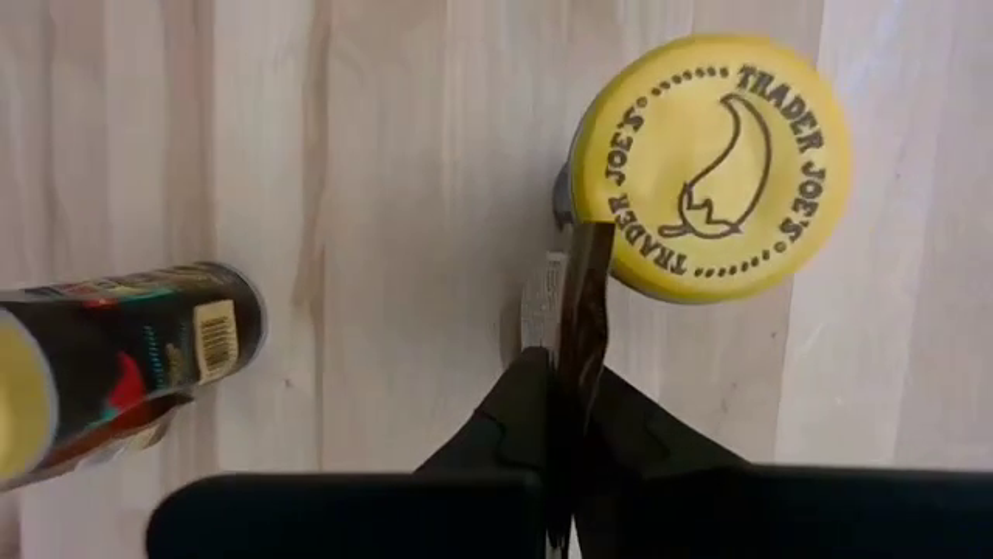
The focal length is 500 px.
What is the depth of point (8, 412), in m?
0.107
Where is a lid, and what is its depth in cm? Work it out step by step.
Pixel: (711, 157)
Endpoints: (644, 57), (781, 277)
Span in the image = sqrt((781 - 644)^2 + (277 - 57)^2) = 259 px
Actual span: about 4.6 cm
Distance = focal length * actual span / span in the image = 500 * 4.6 / 259 = 8.9 cm
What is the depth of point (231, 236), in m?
0.207
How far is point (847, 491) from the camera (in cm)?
3.5
